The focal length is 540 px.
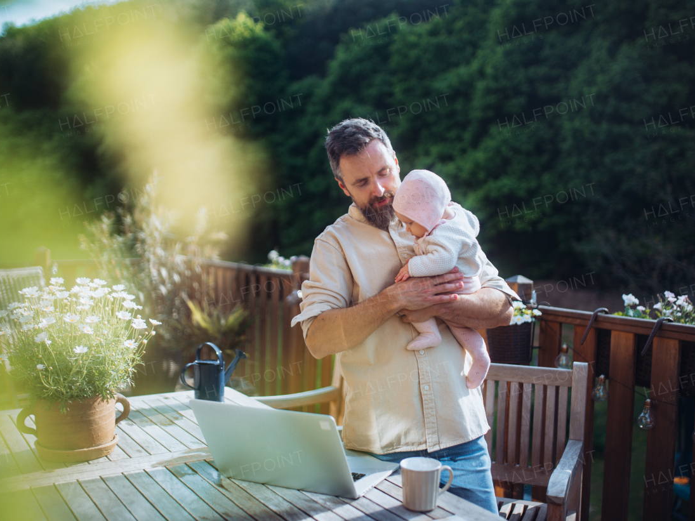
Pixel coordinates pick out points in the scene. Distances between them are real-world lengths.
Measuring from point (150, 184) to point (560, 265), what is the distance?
6.99 m

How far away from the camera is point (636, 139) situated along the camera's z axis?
8.09 meters

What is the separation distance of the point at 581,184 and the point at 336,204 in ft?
16.6

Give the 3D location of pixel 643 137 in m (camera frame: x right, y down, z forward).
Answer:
(4.38, -1.82, 8.05)

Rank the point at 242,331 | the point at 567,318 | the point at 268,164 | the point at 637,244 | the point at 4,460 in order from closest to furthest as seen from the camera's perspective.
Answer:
the point at 4,460 → the point at 567,318 → the point at 242,331 → the point at 637,244 → the point at 268,164

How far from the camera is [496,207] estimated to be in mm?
9681

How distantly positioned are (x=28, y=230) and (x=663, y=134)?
13.6 m

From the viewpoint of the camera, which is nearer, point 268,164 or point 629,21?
point 629,21

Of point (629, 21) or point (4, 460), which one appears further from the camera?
point (629, 21)

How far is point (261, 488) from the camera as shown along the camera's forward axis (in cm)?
131

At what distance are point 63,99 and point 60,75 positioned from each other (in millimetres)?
673

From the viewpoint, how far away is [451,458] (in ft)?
4.94

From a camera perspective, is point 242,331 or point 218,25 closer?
point 242,331

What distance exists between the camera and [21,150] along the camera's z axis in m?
13.6

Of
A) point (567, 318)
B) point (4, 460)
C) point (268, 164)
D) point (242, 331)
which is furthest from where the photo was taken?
point (268, 164)

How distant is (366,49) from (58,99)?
8577 millimetres

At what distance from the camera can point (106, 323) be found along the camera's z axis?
157 cm

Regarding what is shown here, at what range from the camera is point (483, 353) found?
1602mm

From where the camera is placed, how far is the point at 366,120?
1.65 metres

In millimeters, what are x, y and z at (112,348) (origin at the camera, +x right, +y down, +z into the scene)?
(-668, 249, 1547)

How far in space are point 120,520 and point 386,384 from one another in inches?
28.5

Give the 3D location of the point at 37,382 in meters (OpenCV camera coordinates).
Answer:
(-0.84, 0.33, 1.47)

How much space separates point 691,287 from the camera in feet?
21.5
